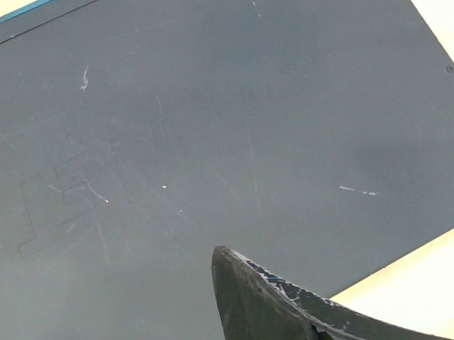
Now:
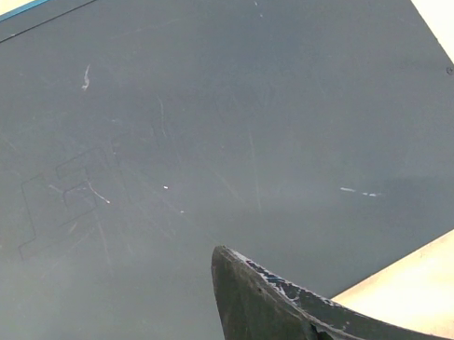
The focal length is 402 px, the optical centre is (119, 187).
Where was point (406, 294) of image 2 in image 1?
[408, 294]
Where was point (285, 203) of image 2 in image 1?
[284, 202]
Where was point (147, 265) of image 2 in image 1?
[146, 264]
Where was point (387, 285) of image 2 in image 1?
[388, 284]
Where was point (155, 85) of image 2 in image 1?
[153, 85]
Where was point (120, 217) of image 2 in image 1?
[119, 216]
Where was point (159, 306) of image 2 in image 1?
[158, 306]
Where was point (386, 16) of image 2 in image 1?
[385, 15]
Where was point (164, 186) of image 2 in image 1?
[163, 186]
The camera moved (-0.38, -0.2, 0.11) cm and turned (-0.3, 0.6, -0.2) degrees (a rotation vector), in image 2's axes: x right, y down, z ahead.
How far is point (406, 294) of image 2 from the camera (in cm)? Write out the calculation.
Same point in image 1: (408, 294)
Lens distortion: small
With the camera's turn undone = (408, 294) rotated by (0.3, -0.6, 0.2) degrees = (401, 292)
Disparity in x = 401 − 406 = -5 px, too small to triangulate
Depth by eye ≈ 31.4 cm
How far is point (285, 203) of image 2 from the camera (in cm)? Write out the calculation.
Same point in image 1: (284, 202)
Lens distortion: small
With the camera's turn undone = (284, 202) rotated by (0.3, -0.6, 0.2) degrees = (279, 200)
Disparity in x = 279 − 285 = -6 px, too small to triangulate
Depth by eye ≈ 27.9 cm
